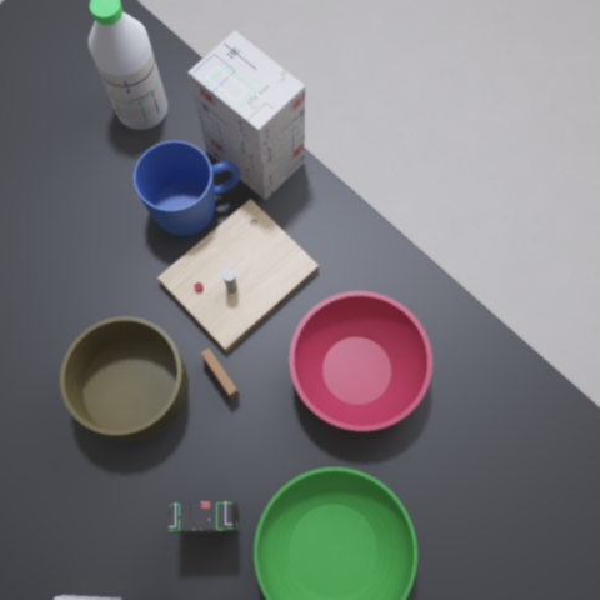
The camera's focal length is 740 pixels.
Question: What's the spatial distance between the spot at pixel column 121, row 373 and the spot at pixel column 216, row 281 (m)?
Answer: 0.15

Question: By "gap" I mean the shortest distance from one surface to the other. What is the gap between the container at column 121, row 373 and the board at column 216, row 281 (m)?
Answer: 0.04

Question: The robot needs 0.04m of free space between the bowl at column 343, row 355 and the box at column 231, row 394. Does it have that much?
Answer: Yes.

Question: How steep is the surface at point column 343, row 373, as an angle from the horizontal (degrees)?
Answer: 0

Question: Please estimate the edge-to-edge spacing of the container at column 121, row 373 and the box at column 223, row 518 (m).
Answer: 0.08

